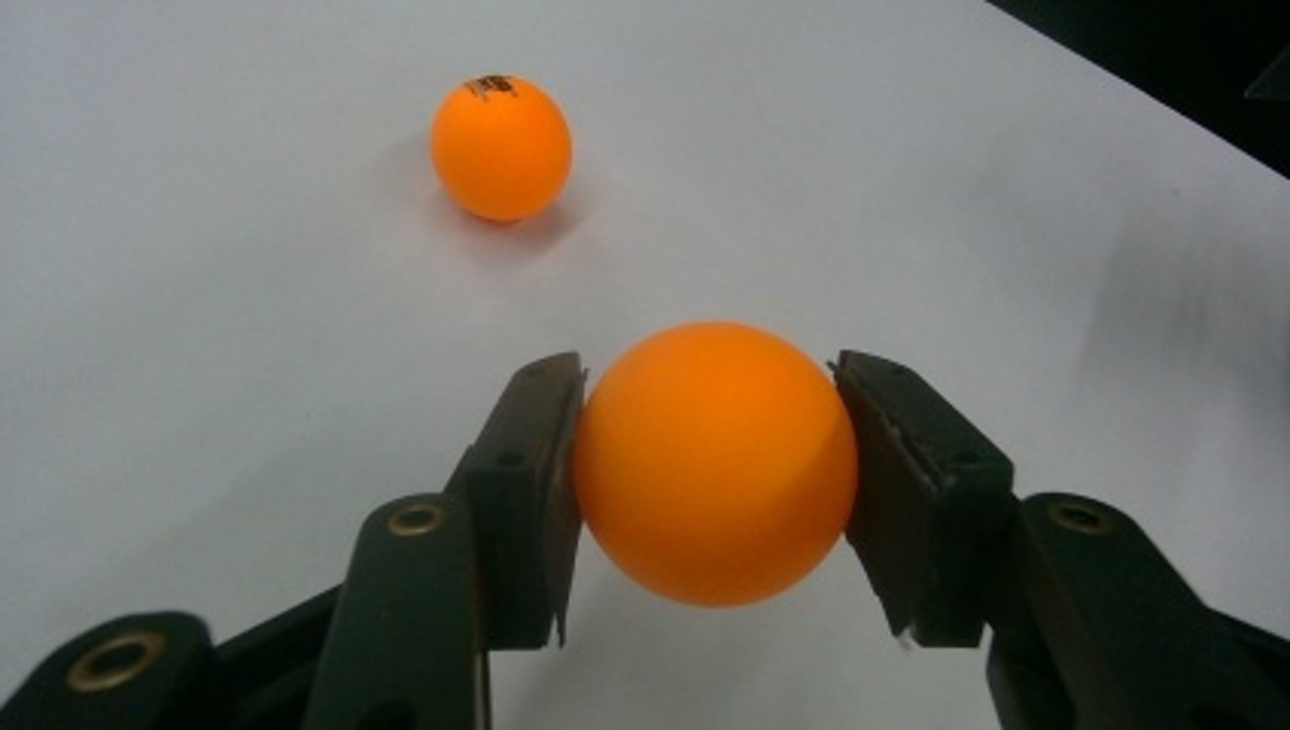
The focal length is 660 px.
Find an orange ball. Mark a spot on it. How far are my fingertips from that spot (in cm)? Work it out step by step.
Where the fingertips would meet: at (701, 409), depth ≈ 11.4 cm
Orange ball: at (500, 129), depth ≈ 17.4 cm
Ahead = object depth − fingertip depth = 17.4 − 11.4 = 6.0 cm
Right of the fingertips ≈ -4.8 cm
Down from the fingertips ≈ -7.0 cm
Straight-line distance = √(ahead² + right² + down²) = √(6.0² + (-4.8)² + (-7.0)²) = 10.4 cm
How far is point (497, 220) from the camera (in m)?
0.20
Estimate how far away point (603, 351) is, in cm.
18.8
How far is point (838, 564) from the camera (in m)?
0.17
